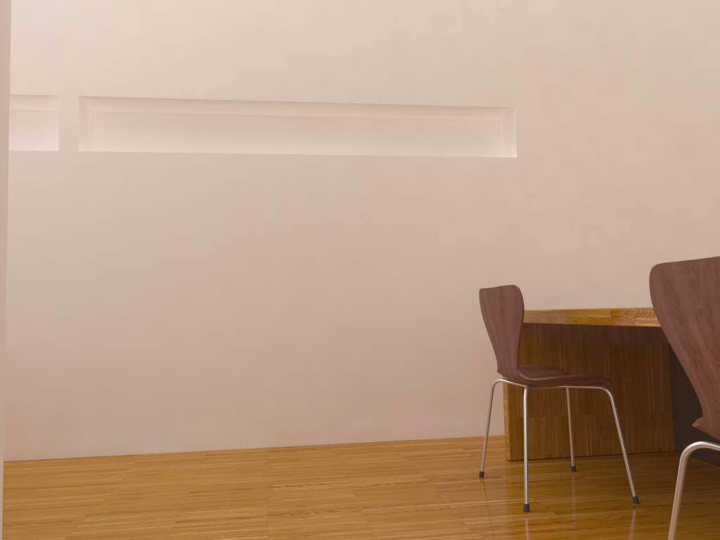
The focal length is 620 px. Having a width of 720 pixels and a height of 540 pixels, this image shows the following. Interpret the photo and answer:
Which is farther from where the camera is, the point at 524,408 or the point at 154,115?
the point at 154,115

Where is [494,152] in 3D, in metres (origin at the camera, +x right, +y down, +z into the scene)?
(0.73, -0.64, 3.38)

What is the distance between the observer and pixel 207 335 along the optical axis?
2.89 m

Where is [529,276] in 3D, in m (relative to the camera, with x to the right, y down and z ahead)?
(0.85, 0.03, 3.13)

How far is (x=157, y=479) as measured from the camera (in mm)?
2355

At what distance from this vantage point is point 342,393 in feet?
9.70

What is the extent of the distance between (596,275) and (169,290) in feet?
6.91

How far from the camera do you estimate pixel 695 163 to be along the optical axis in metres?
3.31

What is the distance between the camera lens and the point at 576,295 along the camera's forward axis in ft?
10.4

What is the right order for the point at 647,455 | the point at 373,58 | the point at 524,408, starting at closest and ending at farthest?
the point at 524,408 → the point at 647,455 → the point at 373,58

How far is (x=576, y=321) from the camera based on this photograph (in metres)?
1.95

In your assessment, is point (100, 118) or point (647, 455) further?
point (100, 118)

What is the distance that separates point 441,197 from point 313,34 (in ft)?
3.36

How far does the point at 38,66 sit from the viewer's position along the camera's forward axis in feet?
9.40

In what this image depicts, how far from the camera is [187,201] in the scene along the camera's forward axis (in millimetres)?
2916

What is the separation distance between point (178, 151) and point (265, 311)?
95 cm

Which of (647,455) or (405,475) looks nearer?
(405,475)

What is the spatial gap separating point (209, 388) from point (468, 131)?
1.89m

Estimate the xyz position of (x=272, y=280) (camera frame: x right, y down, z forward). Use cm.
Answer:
(-41, 5, 295)

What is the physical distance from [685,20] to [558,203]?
1.26 metres

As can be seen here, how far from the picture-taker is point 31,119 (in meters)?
3.05

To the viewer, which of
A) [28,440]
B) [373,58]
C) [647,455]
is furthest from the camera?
[373,58]

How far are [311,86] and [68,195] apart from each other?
1.24 m
